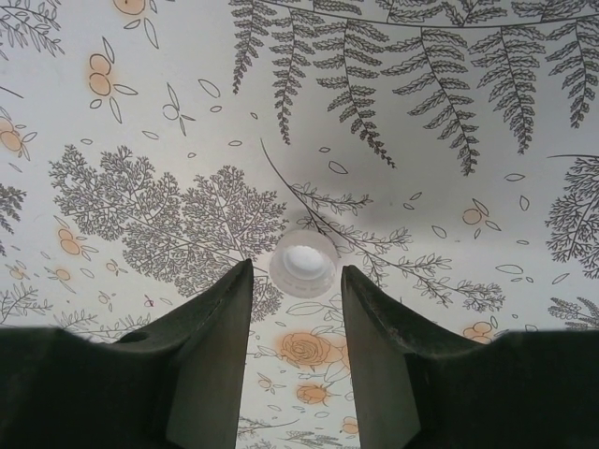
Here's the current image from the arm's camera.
**Question:** Quick check: width of the white bottle cap @ <302, 268>, in cm?
**Answer:** 2.9 cm

**Question:** Where along the depth axis is the white bottle cap @ <302, 268>, counting from the camera, in cm?
**Answer:** 16.7 cm

